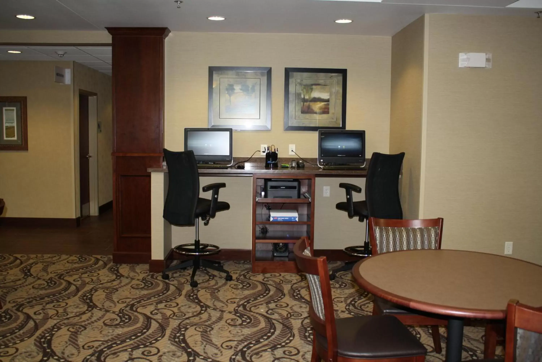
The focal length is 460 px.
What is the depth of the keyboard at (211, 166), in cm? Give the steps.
Endpoints: (197, 166), (229, 166)
Real size ≈ 32.1 cm
Size in the image = 229 − 197 = 32 px
Depth = focal length × real size / size in the image = 460 × 32.1 / 32 = 461.4 cm
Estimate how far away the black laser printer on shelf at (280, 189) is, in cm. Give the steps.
Endpoints: (264, 188), (300, 188)
Real size ≈ 36.4 cm
Size in the image = 300 − 264 = 36 px
Depth = focal length × real size / size in the image = 460 × 36.4 / 36 = 465.1 cm
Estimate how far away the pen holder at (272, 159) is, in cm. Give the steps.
Endpoints: (271, 151), (271, 167)
Real size ≈ 17.4 cm
Size in the image = 167 − 151 = 16 px
Depth = focal length × real size / size in the image = 460 × 17.4 / 16 = 500.2 cm
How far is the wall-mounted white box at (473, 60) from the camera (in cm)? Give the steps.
Endpoints: (458, 59), (491, 60)
Real size ≈ 29.4 cm
Size in the image = √((491 − 458)² + (60 − 59)²) = 33 px
Depth = focal length × real size / size in the image = 460 × 29.4 / 33 = 409.8 cm
